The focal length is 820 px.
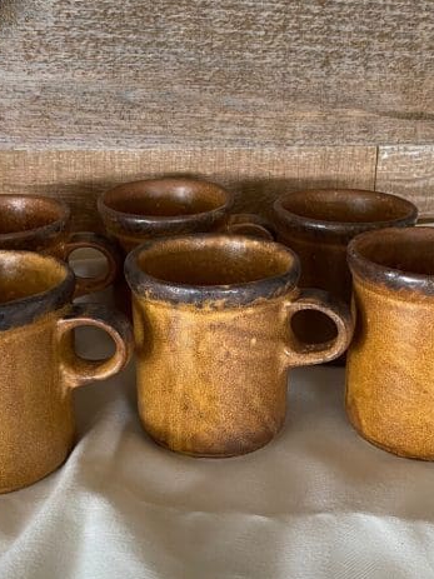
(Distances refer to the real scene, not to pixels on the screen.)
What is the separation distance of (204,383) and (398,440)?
5.9 inches

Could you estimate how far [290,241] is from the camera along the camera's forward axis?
720 mm

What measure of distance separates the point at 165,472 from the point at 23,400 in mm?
113

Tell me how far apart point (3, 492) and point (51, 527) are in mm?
70

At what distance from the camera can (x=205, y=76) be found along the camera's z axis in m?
0.79

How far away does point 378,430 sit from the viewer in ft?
1.99

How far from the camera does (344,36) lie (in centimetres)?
79

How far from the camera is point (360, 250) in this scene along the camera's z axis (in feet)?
2.04

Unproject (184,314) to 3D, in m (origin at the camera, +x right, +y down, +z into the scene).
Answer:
(-0.02, 0.02, 0.55)

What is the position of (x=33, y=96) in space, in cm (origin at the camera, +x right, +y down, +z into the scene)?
(-18, -19, 79)

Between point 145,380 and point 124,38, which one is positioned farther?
point 124,38

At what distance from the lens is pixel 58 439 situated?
57 cm

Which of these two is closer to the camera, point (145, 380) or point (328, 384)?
point (145, 380)

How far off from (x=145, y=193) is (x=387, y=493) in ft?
1.24

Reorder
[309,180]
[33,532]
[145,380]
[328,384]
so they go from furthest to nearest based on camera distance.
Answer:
[309,180] → [328,384] → [145,380] → [33,532]

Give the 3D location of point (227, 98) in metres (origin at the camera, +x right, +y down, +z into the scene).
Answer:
(0.01, -0.19, 0.80)

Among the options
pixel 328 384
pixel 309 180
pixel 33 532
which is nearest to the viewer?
pixel 33 532

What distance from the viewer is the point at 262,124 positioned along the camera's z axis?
2.67 ft

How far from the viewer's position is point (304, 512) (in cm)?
53

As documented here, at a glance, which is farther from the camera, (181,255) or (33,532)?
(181,255)

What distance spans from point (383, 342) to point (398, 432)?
68 mm

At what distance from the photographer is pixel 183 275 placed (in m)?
0.64

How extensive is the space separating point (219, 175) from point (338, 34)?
0.18m
